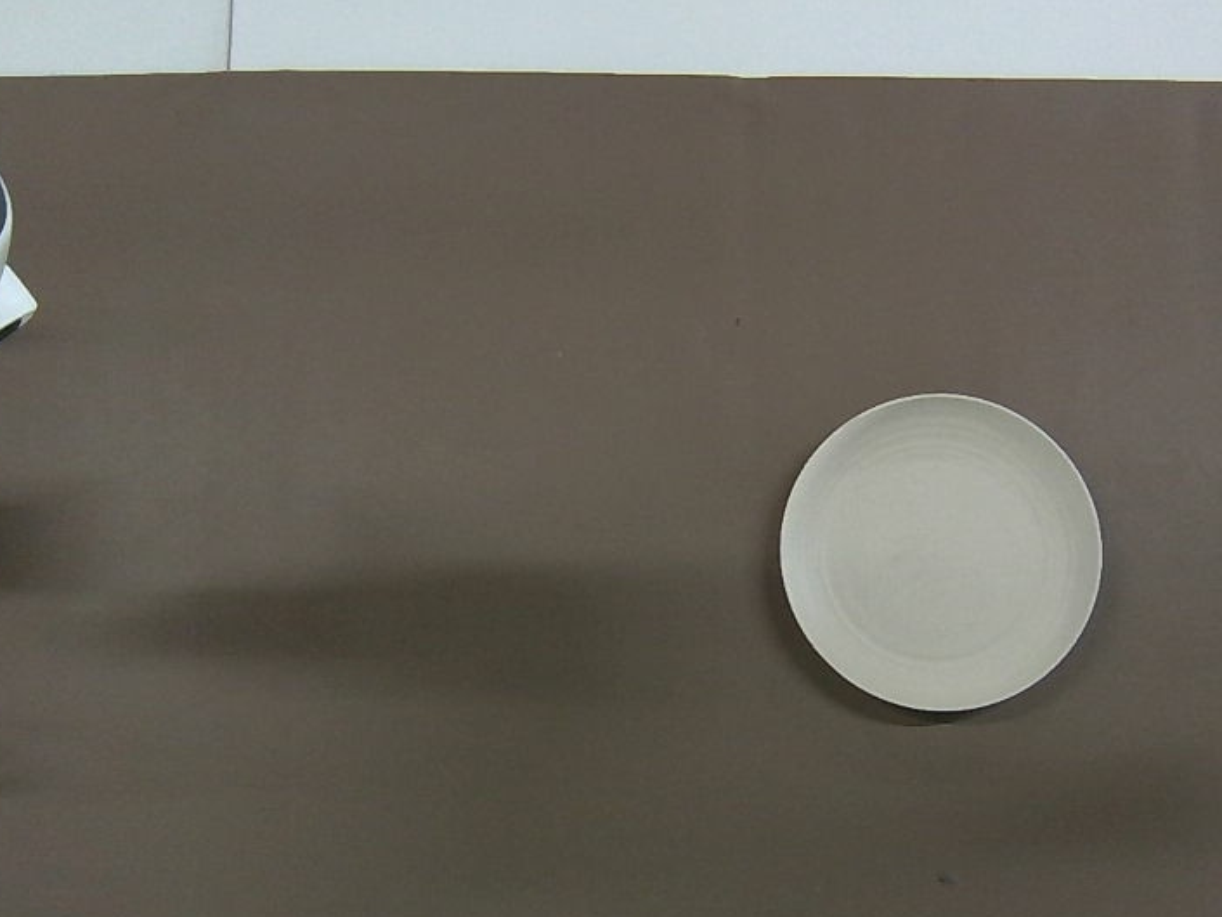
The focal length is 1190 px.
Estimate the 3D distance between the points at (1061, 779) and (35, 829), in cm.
72.8
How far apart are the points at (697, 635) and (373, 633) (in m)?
0.232
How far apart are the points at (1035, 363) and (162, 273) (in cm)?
65.1
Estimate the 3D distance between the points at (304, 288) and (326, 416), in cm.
9.9
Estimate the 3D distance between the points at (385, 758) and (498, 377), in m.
0.289
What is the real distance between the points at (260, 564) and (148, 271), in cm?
23.9
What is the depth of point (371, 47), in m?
0.906
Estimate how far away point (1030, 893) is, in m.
0.837
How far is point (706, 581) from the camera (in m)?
0.857
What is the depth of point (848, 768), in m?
0.843
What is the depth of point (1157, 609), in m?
0.853
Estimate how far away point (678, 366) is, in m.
0.878
